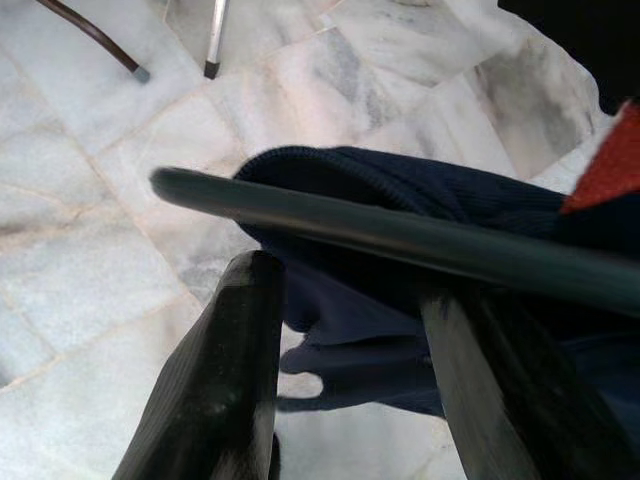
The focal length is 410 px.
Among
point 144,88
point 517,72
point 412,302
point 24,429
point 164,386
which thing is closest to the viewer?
point 164,386

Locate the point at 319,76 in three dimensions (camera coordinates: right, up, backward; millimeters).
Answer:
(-8, 345, -849)

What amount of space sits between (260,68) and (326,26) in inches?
7.38

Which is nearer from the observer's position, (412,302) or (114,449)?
(412,302)

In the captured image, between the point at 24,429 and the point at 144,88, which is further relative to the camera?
the point at 144,88

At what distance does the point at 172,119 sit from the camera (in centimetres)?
75.5

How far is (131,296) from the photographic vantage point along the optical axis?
2.235 feet

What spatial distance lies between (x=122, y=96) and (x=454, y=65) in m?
0.711

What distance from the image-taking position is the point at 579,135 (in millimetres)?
958

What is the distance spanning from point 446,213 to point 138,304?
2.287 feet

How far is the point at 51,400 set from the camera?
0.623 meters

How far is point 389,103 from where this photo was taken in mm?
866

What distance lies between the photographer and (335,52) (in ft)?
2.854

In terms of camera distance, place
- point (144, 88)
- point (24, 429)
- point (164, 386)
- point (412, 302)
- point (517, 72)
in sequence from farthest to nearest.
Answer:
point (517, 72)
point (144, 88)
point (24, 429)
point (412, 302)
point (164, 386)

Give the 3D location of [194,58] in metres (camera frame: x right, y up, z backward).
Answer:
(-0.254, 0.358, -0.790)

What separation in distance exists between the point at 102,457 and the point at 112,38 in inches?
28.81

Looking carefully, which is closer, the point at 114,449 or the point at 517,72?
the point at 114,449

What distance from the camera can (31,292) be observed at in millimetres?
652

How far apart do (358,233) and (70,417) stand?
2.418 ft

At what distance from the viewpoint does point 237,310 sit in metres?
0.066

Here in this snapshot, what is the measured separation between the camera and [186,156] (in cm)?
74.6

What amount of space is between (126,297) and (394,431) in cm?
52.2

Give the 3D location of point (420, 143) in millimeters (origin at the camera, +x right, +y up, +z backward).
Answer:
(208, 206, -859)
